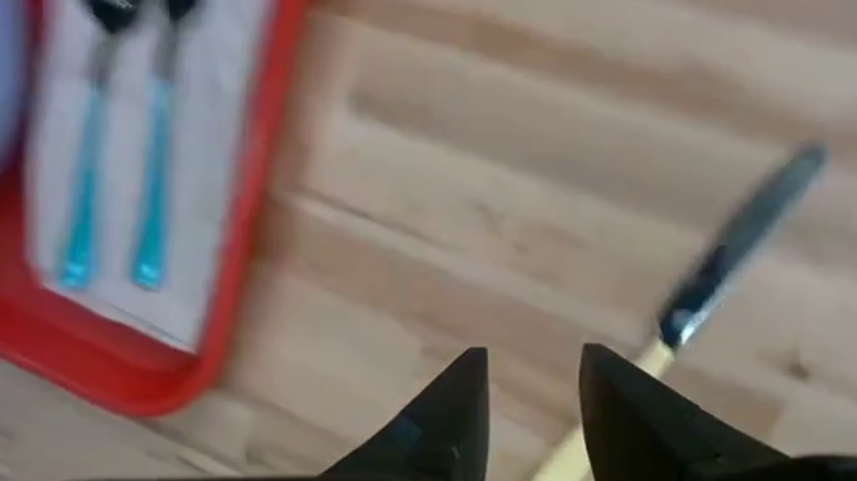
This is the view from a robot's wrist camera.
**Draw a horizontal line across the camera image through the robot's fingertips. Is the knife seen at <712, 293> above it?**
yes

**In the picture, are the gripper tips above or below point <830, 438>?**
above

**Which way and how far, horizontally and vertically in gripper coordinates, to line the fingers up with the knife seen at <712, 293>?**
9.4 cm to the right and 3.5 cm down

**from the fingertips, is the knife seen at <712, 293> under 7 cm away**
no

